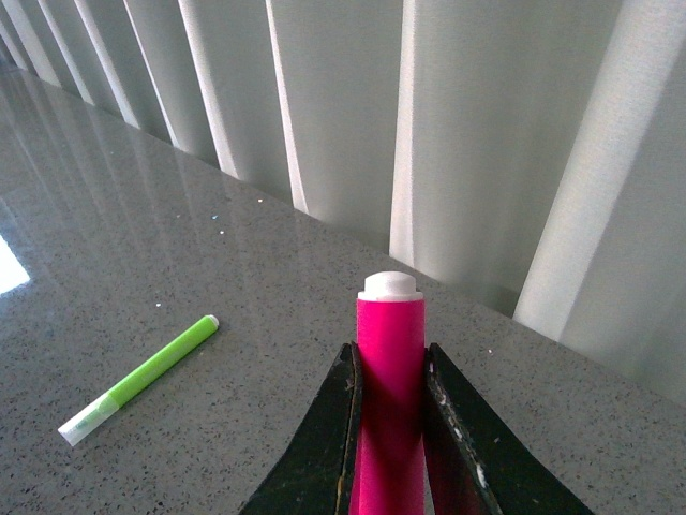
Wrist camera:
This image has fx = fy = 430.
How far are the spot at (609,149) and the spot at (120,240) from each other?
a) 472 mm b) 2084 mm c) 992 mm d) 4381 mm
a
What is the distance between the camera and the spot at (229,63)?
a) 294 mm b) 473 mm
b
For this image, is the spot at (327,37) less than 200 mm away from the camera?
a) No b) Yes
a
Which lies at the greater depth: the spot at (120,240) or the spot at (172,84)?
a) the spot at (120,240) b) the spot at (172,84)
b
how far the spot at (172,84) from the spot at (229,63)
a) 555 mm b) 156 mm c) 83 mm d) 294 mm
b
Which is closer to where the photo was taken from, the spot at (70,354) or the spot at (609,149)?
a) the spot at (609,149) b) the spot at (70,354)
a
Tell me how far into the scene the spot at (399,291) sits, measured from the camera.
a) 92 mm b) 45 mm c) 184 mm d) 371 mm
a
Could you work out the distance between the spot at (399,291) and the spot at (327,37)?
a) 2983 mm b) 338 mm c) 1444 mm d) 699 mm
b
